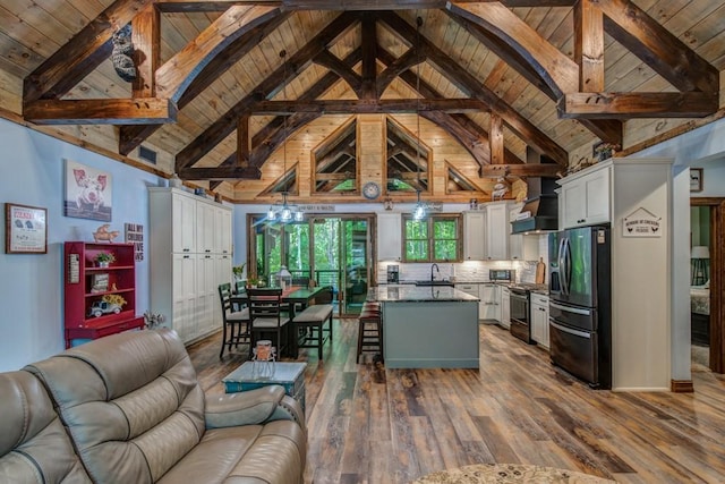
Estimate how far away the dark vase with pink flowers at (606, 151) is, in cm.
467.4
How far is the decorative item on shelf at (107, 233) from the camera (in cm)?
426.2
